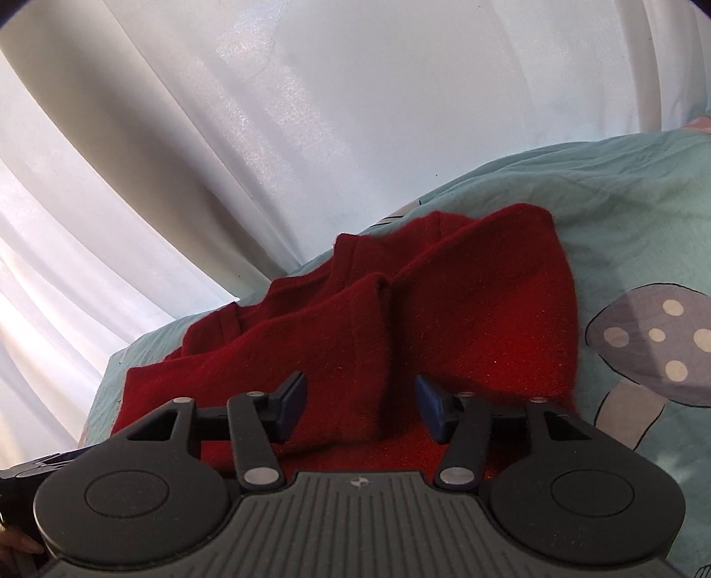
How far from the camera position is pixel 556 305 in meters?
0.14

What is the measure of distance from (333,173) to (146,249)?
335 mm

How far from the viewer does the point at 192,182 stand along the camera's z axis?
353mm

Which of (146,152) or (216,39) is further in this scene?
(146,152)

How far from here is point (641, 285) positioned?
0.464 feet

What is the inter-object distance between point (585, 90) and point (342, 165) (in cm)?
27.9

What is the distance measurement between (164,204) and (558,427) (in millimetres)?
452

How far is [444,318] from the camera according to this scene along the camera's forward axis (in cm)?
16.9

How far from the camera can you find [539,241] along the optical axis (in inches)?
6.66

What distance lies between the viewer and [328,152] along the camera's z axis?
1.059 feet

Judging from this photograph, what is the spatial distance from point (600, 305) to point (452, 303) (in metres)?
0.09

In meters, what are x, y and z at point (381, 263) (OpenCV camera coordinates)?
(0.015, -0.026, 0.252)

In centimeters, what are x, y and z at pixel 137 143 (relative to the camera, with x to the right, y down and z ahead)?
(-26.7, -18.2, 29.3)

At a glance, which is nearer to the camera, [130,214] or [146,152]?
[146,152]

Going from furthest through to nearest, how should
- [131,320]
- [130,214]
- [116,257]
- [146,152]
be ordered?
[131,320] → [116,257] → [130,214] → [146,152]

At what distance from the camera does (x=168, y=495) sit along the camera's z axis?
44 mm

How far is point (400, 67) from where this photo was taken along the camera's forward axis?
0.25 m

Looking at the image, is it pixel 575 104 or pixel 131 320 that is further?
pixel 131 320

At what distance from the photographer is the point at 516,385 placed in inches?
4.73

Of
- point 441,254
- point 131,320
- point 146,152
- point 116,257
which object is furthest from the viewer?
point 131,320

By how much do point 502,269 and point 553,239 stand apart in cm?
4.1

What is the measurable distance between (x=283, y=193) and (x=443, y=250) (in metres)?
0.24

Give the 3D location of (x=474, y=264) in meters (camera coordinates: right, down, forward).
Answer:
(0.062, -0.018, 0.176)
